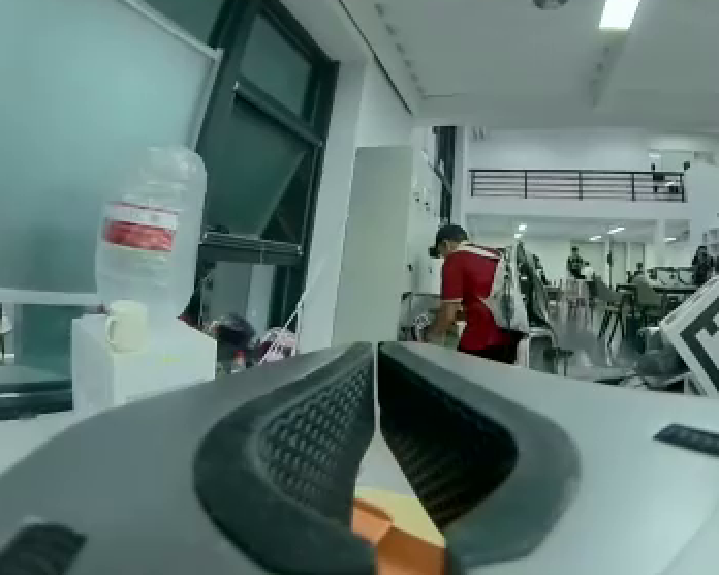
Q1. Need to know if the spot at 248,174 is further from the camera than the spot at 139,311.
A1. yes

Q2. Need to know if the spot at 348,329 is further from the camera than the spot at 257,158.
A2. yes

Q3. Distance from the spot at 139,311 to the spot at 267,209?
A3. roughly 1.50 m

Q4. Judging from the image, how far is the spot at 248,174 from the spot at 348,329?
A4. roughly 1.11 m

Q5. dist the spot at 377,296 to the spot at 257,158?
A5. roughly 1.10 m

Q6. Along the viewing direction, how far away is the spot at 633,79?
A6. roughly 1.67 m

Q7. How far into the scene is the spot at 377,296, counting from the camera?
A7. roughly 1.89 m

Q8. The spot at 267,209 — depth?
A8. roughly 2.01 m

